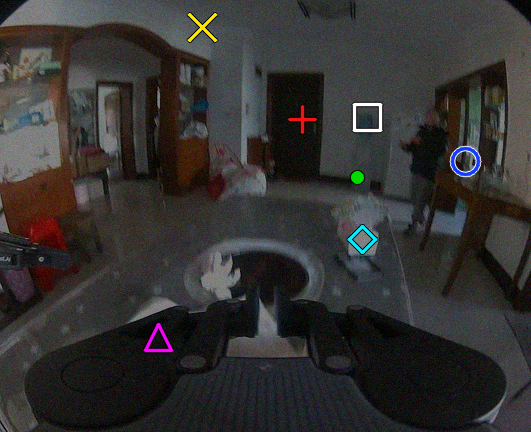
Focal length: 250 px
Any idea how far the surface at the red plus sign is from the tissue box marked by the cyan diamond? approx. 4.12m
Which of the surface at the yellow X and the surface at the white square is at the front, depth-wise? the surface at the yellow X
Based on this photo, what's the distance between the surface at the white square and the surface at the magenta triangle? approx. 4.43m
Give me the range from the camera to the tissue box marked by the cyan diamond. approx. 0.62m
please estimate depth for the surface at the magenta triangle approx. 0.06m
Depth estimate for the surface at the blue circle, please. approx. 2.79m
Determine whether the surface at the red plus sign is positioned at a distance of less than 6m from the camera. yes
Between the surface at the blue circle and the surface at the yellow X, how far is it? approx. 4.56m
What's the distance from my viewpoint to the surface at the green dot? approx. 4.05m
